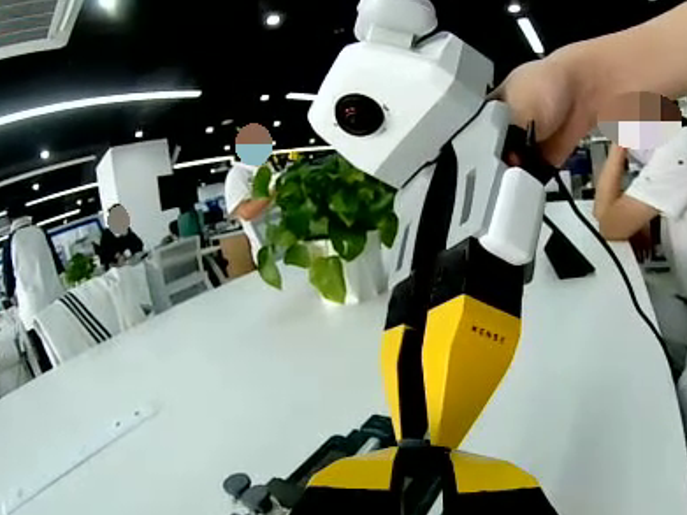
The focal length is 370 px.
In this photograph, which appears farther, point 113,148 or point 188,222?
point 113,148

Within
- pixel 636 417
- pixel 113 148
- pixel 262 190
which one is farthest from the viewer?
pixel 113 148

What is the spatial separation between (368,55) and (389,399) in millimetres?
140

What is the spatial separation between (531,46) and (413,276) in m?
5.547

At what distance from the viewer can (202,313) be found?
0.945 meters

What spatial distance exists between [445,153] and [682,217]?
0.800m

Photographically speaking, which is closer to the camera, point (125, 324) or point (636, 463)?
point (636, 463)

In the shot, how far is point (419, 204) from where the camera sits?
17.3cm

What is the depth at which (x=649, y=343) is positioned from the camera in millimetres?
299

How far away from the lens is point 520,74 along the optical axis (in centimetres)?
16.2

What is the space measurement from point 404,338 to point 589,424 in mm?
219

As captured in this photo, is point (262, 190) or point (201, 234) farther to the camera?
point (201, 234)

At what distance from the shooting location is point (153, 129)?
521.4 centimetres

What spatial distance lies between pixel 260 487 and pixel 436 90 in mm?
224

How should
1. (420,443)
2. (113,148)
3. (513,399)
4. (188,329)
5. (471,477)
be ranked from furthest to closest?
(113,148)
(188,329)
(513,399)
(420,443)
(471,477)

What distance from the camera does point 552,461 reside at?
0.209 metres

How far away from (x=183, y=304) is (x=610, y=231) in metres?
1.242

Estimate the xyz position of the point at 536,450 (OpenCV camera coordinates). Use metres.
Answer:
(0.142, 0.147, 0.226)

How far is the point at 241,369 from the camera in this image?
526 mm

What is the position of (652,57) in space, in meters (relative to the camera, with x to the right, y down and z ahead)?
(0.172, -0.128, 0.139)

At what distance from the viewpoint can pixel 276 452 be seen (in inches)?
12.40

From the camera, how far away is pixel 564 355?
34.0cm

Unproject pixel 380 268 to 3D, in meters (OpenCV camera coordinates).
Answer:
(0.074, 0.021, 0.749)
